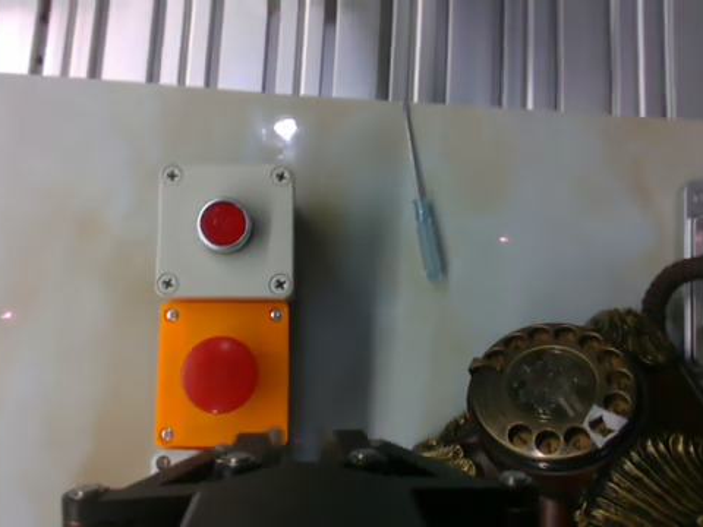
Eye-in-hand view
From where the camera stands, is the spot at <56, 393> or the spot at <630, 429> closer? The spot at <630, 429>.
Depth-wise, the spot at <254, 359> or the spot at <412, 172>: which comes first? The spot at <254, 359>.
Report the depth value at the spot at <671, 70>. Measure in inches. About 19.0 inches.
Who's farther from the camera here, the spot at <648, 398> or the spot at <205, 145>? The spot at <205, 145>.
